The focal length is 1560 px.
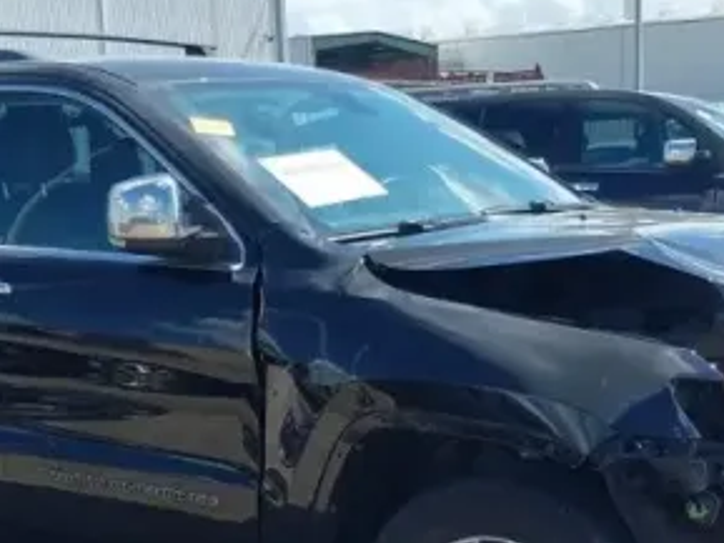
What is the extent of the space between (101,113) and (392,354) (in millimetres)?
1292

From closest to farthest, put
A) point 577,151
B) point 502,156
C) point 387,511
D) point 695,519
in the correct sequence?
point 695,519 → point 387,511 → point 502,156 → point 577,151

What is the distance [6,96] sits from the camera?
4.76 meters

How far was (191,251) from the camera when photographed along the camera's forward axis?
4065mm

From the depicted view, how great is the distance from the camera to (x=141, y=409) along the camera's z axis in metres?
4.22

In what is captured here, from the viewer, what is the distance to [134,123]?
4.41 metres

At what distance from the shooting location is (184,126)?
172 inches

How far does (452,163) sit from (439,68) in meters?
47.8

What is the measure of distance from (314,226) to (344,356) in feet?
1.50

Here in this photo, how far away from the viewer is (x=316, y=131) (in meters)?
4.66

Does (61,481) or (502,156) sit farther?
(502,156)

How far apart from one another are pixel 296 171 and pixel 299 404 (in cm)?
76

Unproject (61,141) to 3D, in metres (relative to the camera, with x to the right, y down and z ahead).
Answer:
(-0.89, -0.38, 4.64)

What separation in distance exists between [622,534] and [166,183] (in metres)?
1.46

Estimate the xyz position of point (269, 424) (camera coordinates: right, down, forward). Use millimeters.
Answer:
(-239, 394, 3992)

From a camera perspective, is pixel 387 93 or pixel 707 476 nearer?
pixel 707 476

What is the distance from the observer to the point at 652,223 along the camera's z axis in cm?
433

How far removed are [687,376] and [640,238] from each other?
1.89 feet

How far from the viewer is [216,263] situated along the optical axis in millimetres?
4085

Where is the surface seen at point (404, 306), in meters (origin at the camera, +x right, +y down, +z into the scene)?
(0.10, 0.09, 3.82)

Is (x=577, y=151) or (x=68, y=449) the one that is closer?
(x=68, y=449)

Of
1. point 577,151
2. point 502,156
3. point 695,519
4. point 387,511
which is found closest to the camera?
point 695,519

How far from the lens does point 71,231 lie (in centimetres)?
450
